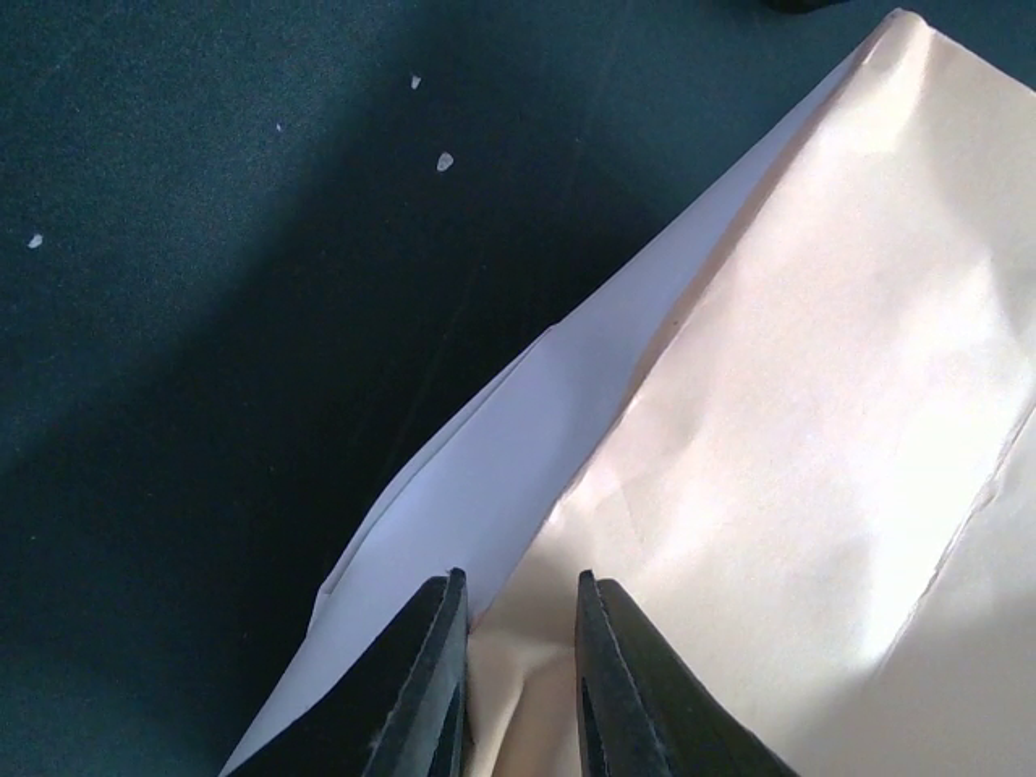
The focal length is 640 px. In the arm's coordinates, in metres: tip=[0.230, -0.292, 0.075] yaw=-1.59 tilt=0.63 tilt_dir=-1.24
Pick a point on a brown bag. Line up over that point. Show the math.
Brown bag: pixel (810, 403)
Where the gripper would land: (523, 611)
Error right in the image ≈ 0.043 m
Error up in the image ≈ 0.030 m
Image right, in the arm's axes = (cos(yaw), sin(yaw)) = (cos(-1.59), sin(-1.59)) = (-0.019, -1.000)
Image up, in the arm's axes = (-sin(yaw), cos(yaw)) = (1.000, -0.019)
Move = error right * image right + error up * image up = 0.043 * (-0.019, -1.000) + 0.030 * (1.000, -0.019) = (0.029, -0.044) m
Target = tip + move = (0.230, -0.292) + (0.029, -0.044) = (0.259, -0.336) m
Distance to move = sqrt(0.029^2 + (-0.044)^2) = 0.053 m
Lined up already (within 0.02 m)? 0.053 >= 0.02, so no
